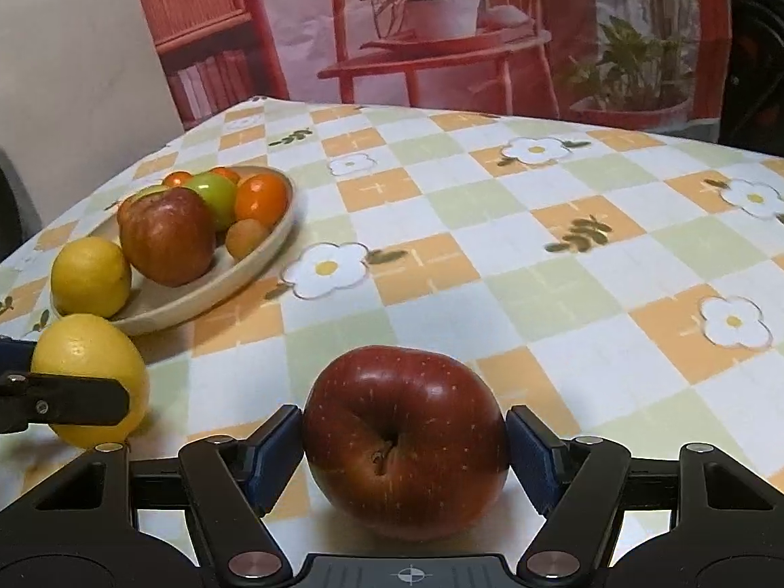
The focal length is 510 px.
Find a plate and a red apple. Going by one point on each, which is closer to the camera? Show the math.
Plate: pixel (158, 314), depth ≈ 25.8 cm
Red apple: pixel (403, 431), depth ≈ 12.1 cm
Compare the depths: 12.1 < 25.8
Answer: red apple
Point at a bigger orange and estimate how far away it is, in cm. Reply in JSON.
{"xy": [260, 195], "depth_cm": 32.9}
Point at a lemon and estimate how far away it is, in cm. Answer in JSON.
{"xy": [90, 271], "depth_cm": 26.7}
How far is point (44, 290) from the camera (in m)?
0.355
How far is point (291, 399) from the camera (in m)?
0.229
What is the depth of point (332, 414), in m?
0.127
